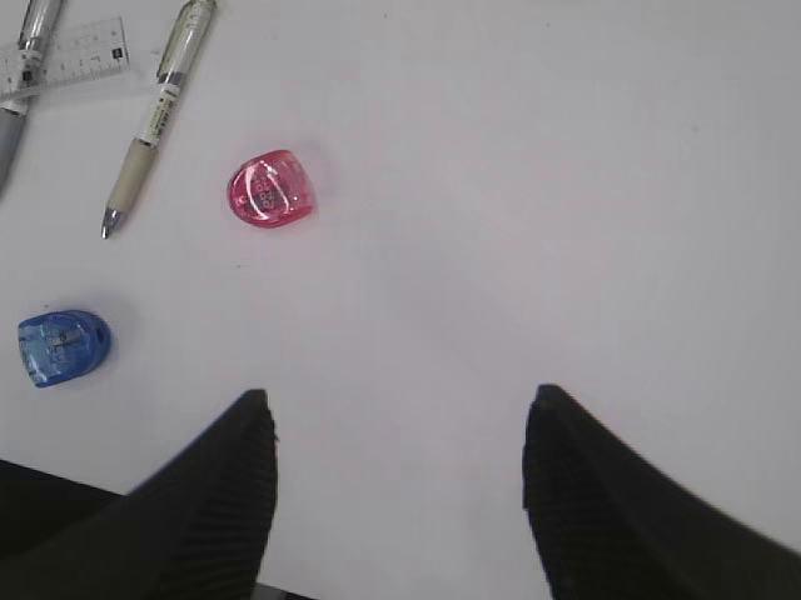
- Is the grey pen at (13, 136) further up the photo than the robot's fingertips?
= yes
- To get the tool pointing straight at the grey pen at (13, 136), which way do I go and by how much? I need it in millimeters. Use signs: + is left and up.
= [+196, +6]
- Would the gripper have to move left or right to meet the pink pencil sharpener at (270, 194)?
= left
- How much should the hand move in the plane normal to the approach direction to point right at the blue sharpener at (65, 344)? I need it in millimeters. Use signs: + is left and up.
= [+164, -88]
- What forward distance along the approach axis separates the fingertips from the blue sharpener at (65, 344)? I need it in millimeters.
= 176
